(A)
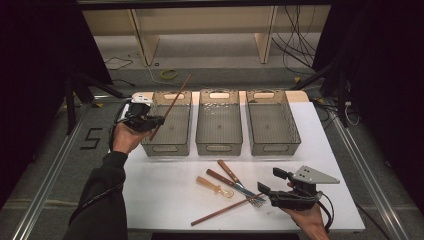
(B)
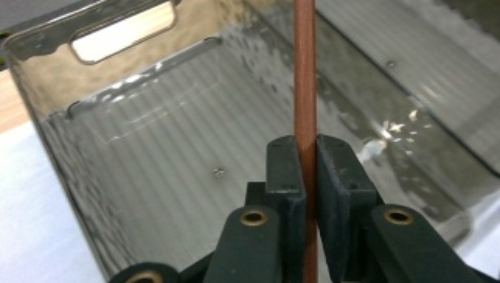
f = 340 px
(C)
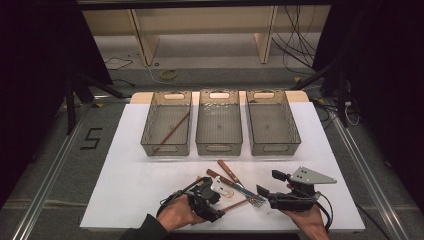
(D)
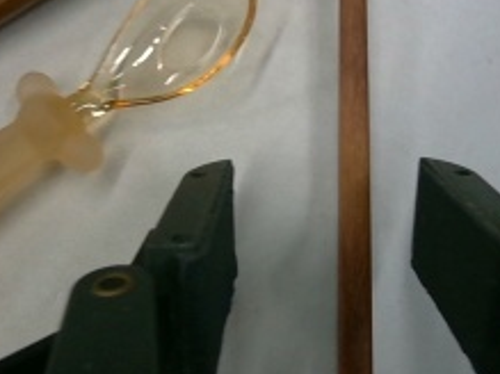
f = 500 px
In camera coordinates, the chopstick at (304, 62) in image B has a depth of 9.7 cm.
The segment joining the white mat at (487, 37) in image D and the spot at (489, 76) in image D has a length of 1.1 cm.
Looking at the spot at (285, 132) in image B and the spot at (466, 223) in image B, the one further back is the spot at (285, 132) in image B.
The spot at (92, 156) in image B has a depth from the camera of 27.1 cm.
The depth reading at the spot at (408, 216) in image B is 6.7 cm.
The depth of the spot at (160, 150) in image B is 27.0 cm.
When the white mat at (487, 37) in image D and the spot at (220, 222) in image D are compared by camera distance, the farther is the white mat at (487, 37) in image D.
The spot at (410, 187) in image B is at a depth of 18.2 cm.
